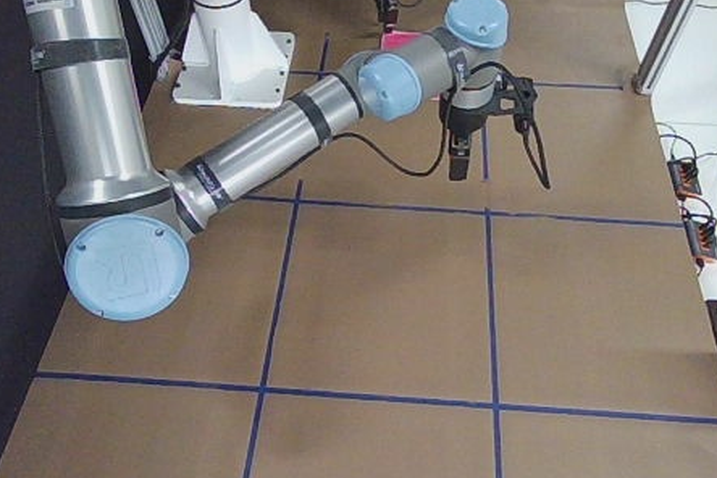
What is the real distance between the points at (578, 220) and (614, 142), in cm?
24.8
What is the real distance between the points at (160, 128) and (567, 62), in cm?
100.9
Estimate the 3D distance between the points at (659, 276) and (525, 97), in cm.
53.2
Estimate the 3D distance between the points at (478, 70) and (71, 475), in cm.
87.1
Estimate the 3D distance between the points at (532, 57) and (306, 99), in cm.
90.6
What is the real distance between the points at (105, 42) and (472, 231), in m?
0.804
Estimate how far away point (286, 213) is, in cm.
123.2
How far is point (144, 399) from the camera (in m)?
1.010
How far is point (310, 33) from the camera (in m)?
1.572
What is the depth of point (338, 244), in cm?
119.0
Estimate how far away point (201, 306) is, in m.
1.118
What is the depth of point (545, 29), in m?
1.583
